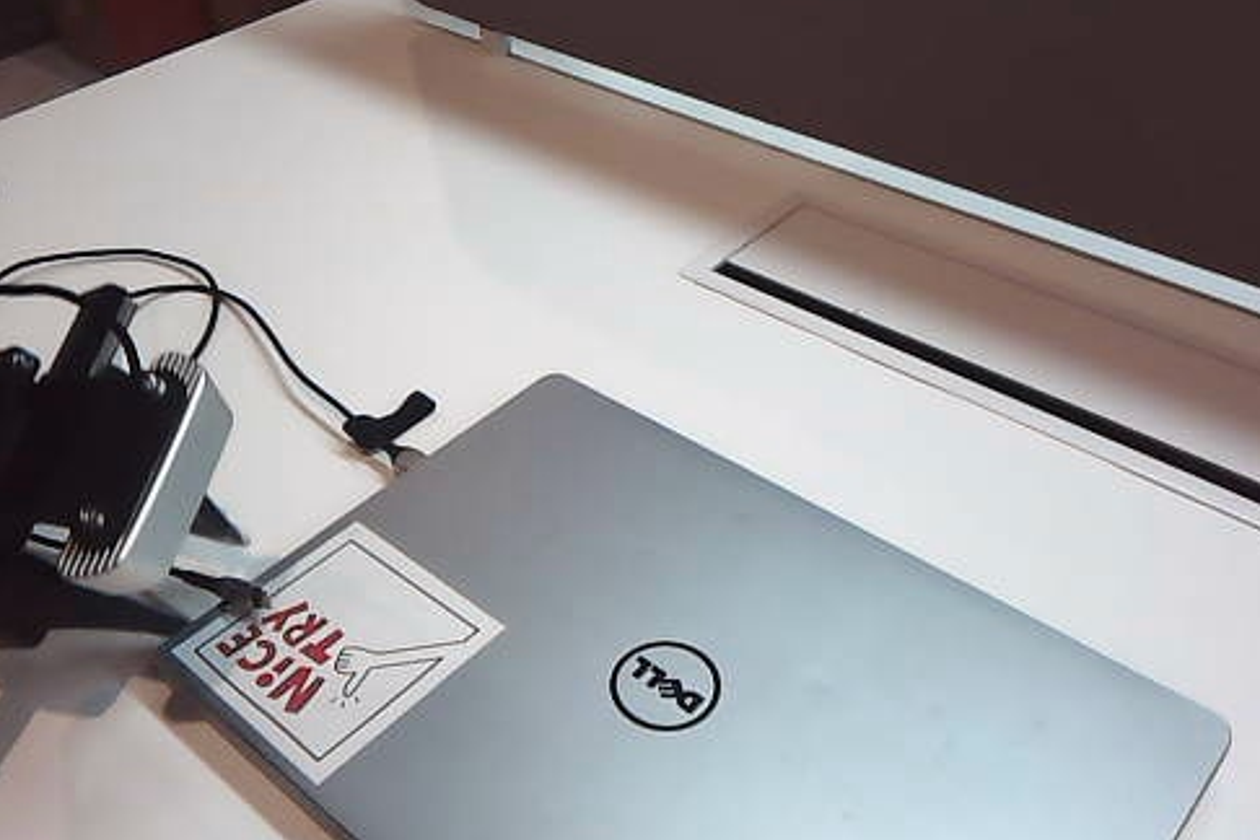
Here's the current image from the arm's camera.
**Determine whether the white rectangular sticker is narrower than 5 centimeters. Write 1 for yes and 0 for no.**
0

